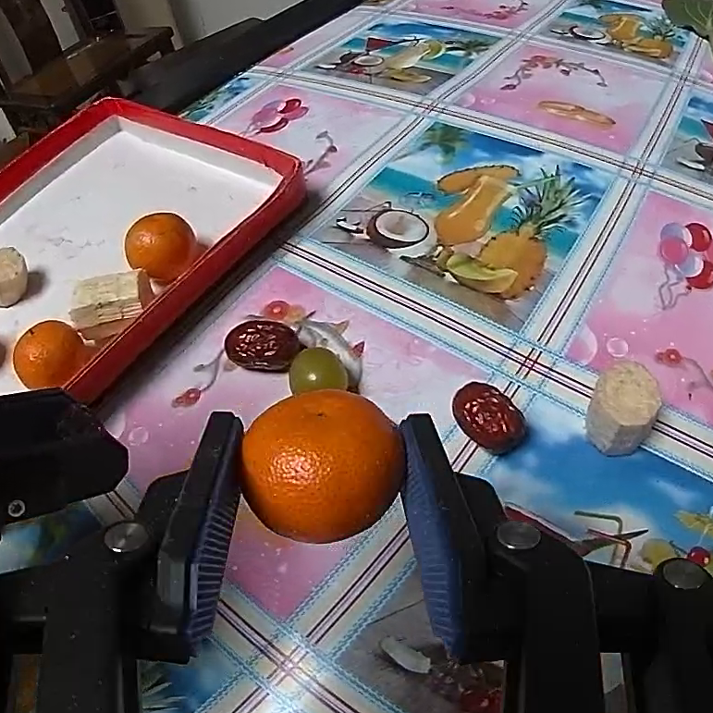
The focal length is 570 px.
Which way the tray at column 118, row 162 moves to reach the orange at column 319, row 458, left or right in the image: right.
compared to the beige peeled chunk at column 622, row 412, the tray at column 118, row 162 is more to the left in this shot.
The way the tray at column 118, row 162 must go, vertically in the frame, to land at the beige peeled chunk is down.
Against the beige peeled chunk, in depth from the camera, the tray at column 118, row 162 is farther.
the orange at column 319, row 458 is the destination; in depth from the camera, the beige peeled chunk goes closer
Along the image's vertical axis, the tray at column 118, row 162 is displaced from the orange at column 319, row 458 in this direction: up.
